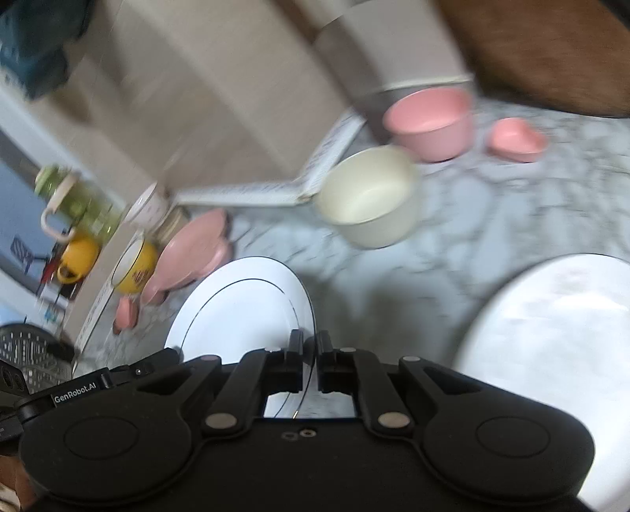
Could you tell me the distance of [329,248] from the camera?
0.340 metres

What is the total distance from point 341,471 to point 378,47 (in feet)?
1.507

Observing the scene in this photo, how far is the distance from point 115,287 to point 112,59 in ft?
1.417

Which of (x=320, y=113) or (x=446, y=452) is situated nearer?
(x=446, y=452)

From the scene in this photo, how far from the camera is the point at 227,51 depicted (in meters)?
0.220

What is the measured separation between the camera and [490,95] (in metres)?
0.328

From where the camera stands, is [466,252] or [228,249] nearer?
[466,252]

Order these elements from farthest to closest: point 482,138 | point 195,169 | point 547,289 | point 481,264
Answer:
1. point 195,169
2. point 482,138
3. point 481,264
4. point 547,289

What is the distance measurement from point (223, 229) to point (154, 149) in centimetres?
19.7

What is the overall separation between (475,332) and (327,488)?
0.564ft

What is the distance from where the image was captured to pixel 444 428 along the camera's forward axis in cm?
5.0

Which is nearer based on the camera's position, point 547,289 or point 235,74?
point 547,289

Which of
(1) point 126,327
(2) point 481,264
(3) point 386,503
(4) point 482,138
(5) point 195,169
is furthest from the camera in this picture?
(1) point 126,327

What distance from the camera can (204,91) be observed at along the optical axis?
0.775 feet

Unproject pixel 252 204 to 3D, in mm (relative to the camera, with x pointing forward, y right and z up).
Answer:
(389, -76, 85)

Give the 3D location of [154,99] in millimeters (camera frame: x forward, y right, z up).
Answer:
(280, -189, 206)

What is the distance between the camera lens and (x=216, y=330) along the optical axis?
0.660 feet

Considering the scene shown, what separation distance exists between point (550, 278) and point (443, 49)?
0.318 meters

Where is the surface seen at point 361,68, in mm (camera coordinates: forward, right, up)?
(331, 73, 272)

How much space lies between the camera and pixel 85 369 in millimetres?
534

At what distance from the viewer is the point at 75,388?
0.414 ft

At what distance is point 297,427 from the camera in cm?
5.6

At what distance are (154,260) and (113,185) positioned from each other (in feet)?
0.716
